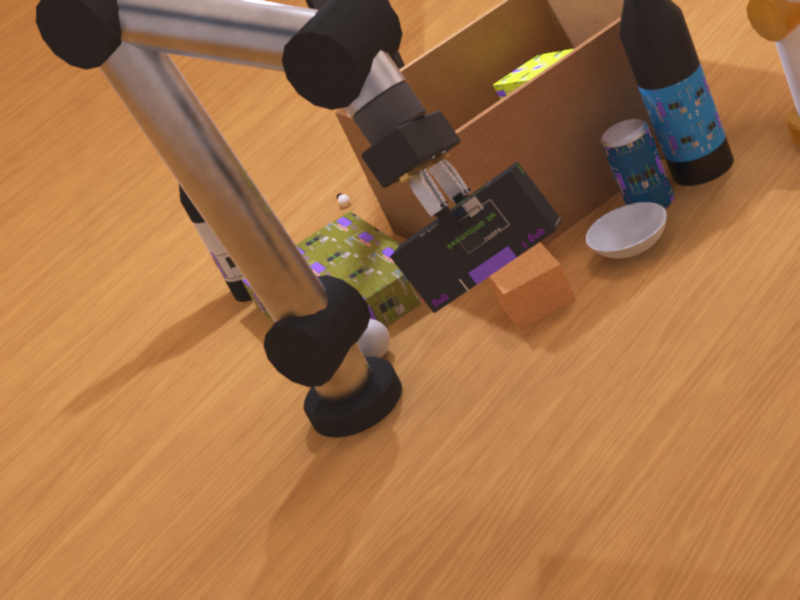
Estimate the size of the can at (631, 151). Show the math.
Physical span ≈ 11.6 cm
Opposite edges: (620, 122), (650, 202)
Span in the image = √((650 − 620)² + (202 − 122)²) = 85 px
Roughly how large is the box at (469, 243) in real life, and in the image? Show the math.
Physical span ≈ 18.0 cm
Opposite edges: (412, 284), (540, 193)
Span in the image = √((540 − 412)² + (284 − 193)²) = 157 px
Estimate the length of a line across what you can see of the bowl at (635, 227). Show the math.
Physical span ≈ 10.8 cm
Opposite edges: (592, 249), (665, 212)
Span in the image = √((665 − 592)² + (249 − 212)²) = 82 px
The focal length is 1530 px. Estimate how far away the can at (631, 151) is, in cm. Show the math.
Distance from the camera = focal length × physical span / span in the image = 1530 × 11.6 / 85 = 208.8 cm
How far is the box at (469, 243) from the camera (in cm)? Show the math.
Distance from the camera = focal length × physical span / span in the image = 1530 × 18.0 / 157 = 175.4 cm
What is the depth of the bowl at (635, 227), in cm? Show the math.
Distance from the camera = focal length × physical span / span in the image = 1530 × 10.8 / 82 = 201.5 cm
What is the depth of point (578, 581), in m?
1.54
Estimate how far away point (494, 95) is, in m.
2.38
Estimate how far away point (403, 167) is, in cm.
164.3
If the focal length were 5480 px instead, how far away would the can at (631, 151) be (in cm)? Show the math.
Distance from the camera = focal length × physical span / span in the image = 5480 × 11.6 / 85 = 747.9 cm
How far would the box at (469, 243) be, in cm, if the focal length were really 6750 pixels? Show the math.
Distance from the camera = focal length × physical span / span in the image = 6750 × 18.0 / 157 = 773.9 cm
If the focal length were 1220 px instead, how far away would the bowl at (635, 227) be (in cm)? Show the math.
Distance from the camera = focal length × physical span / span in the image = 1220 × 10.8 / 82 = 160.7 cm
